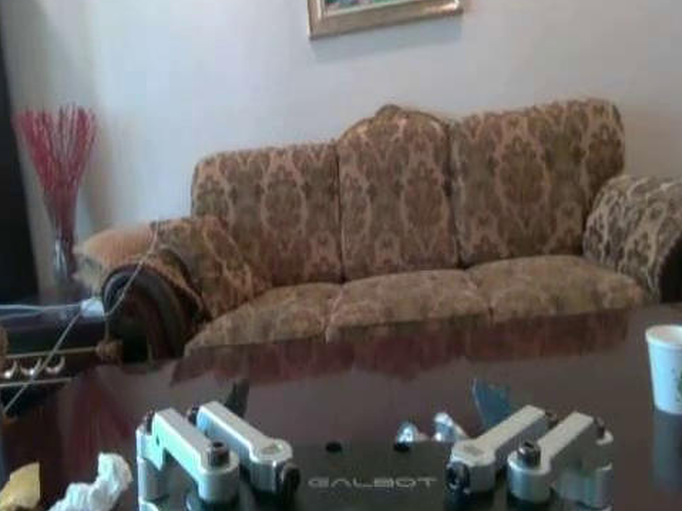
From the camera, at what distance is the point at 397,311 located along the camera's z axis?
1573 mm

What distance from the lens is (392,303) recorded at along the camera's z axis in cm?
160.3

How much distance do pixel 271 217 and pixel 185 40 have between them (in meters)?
0.955

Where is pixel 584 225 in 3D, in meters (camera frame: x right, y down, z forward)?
(1.043, -0.097, 1.986)

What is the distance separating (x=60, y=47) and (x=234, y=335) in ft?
6.154

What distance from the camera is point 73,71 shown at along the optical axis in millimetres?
2563

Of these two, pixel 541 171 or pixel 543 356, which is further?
pixel 541 171

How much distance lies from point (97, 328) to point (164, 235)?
0.366 m

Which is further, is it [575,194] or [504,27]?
[504,27]

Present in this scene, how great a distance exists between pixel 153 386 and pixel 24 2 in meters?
2.377

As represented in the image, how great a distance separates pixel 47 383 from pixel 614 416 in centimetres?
188.5

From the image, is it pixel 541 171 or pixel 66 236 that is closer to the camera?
pixel 541 171

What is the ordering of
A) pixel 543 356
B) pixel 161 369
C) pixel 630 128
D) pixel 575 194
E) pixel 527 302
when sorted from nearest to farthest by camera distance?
1. pixel 543 356
2. pixel 161 369
3. pixel 527 302
4. pixel 575 194
5. pixel 630 128

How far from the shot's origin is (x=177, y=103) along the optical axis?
251.5 cm

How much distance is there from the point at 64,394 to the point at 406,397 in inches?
32.46

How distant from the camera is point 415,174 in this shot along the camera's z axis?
6.966 ft

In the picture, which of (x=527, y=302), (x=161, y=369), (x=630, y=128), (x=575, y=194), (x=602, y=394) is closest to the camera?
(x=602, y=394)

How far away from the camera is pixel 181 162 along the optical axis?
253.9 centimetres

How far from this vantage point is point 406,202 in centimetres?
211.3

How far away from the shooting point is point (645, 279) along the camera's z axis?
1518 mm

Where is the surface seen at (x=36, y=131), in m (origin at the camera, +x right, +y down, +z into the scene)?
(-1.625, -0.496, 2.418)

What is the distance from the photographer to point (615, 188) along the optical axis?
1.903 m

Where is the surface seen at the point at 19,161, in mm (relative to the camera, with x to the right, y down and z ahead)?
(-1886, -413, 2657)
